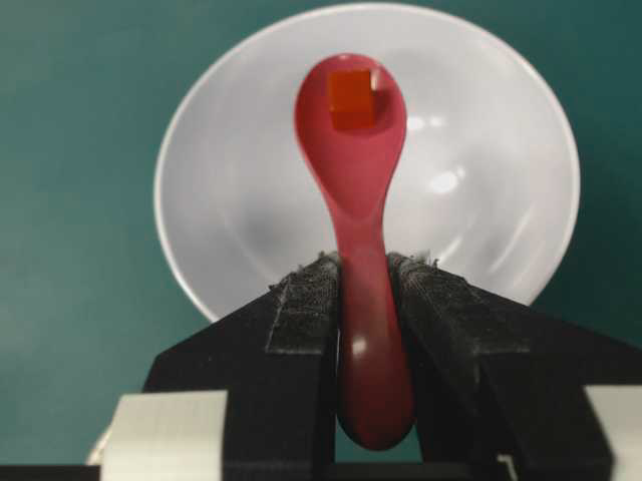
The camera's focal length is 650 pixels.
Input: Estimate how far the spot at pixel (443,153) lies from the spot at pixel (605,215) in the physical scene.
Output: It comes to 0.078m.
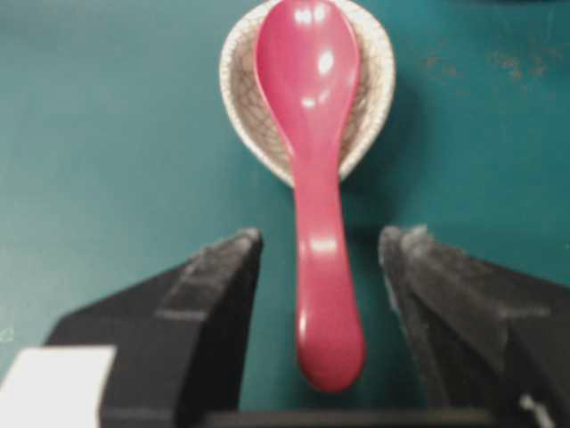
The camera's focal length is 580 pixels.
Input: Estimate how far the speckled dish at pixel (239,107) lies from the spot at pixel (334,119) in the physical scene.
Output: It comes to 0.034m.
